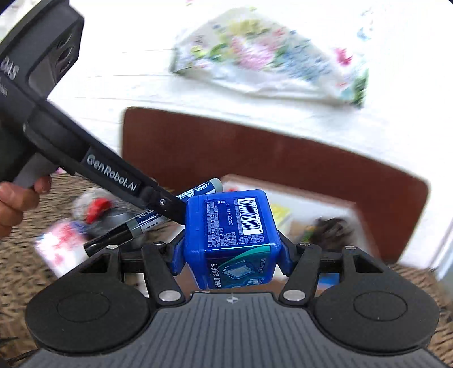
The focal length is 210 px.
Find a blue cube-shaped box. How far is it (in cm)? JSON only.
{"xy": [231, 234], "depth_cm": 10.7}
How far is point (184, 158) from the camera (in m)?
0.509
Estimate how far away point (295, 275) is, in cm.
6.9
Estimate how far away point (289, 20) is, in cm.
30.0
